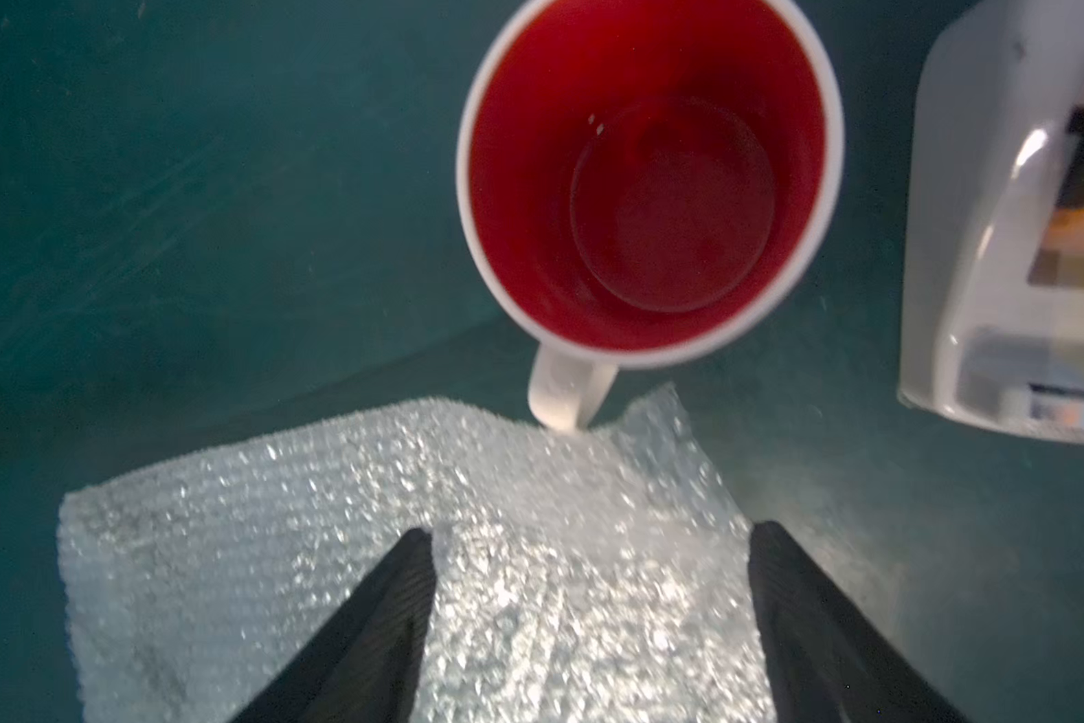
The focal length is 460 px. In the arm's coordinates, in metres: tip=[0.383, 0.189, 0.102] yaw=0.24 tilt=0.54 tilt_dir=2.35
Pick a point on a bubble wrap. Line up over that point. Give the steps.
Bubble wrap: at (591, 623)
Spot straight below the gripper: (648, 447)
Offset right in the picture ~ -0.024 m
Offset up in the picture ~ -0.071 m
Picture right, in the arm's axes = (cos(yaw), sin(yaw)) = (cos(0.24), sin(0.24)) = (0.971, 0.238)
Picture up, in the arm's axes = (-sin(yaw), cos(yaw)) = (-0.238, 0.971)
Move = offset right * picture right + offset up * picture up = -0.024 * (0.971, 0.238) + (-0.071) * (-0.238, 0.971) = (-0.006, -0.075) m
Goal = tip + move = (0.383, 0.189) + (-0.006, -0.075) = (0.377, 0.114) m
Length of the move = sqrt((-0.006)**2 + (-0.075)**2) = 0.075 m
Lined up to begin with (within 0.02 m)? 0.075 >= 0.02, so no
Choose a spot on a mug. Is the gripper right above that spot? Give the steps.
Mug: at (651, 142)
Spot straight below the gripper: (648, 447)
Offset right in the picture ~ 0.002 m
Offset up in the picture ~ 0.110 m
Picture right, in the arm's axes = (cos(yaw), sin(yaw)) = (cos(0.24), sin(0.24)) = (0.971, 0.238)
Picture up, in the arm's axes = (-sin(yaw), cos(yaw)) = (-0.238, 0.971)
Move = offset right * picture right + offset up * picture up = 0.002 * (0.971, 0.238) + 0.110 * (-0.238, 0.971) = (-0.024, 0.107) m
Goal = tip + move = (0.383, 0.189) + (-0.024, 0.107) = (0.359, 0.296) m
Length of the move = sqrt((-0.024)**2 + 0.107**2) = 0.110 m
Lined up (within 0.02 m)? 0.110 >= 0.02, so no
